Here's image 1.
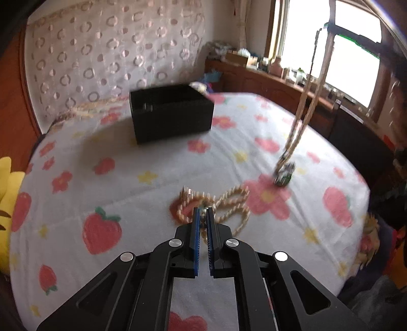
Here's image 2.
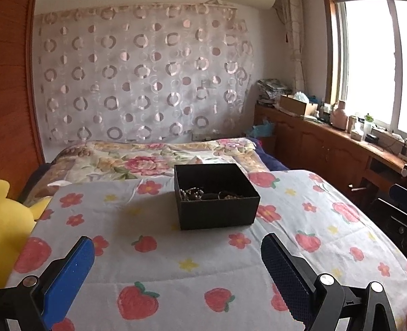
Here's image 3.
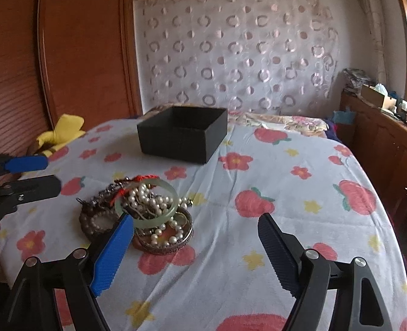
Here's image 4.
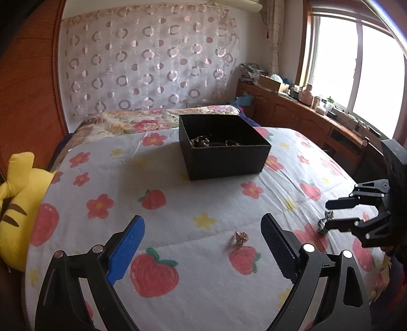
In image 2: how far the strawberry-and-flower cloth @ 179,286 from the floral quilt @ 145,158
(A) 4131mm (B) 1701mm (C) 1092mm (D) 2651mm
(C)
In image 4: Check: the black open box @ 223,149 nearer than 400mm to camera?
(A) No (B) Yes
(B)
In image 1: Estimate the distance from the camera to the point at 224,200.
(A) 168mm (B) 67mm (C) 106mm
(A)
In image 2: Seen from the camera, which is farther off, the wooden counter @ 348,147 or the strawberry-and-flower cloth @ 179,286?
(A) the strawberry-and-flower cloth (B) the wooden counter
(B)
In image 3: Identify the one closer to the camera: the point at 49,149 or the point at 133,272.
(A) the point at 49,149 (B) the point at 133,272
(B)
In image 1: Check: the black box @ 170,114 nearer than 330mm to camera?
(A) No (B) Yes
(B)
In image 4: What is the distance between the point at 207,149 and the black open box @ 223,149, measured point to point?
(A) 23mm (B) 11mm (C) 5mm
(A)
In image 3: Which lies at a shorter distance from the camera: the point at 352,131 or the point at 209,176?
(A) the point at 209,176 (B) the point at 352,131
(A)
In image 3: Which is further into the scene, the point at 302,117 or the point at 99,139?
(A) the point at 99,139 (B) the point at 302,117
(B)
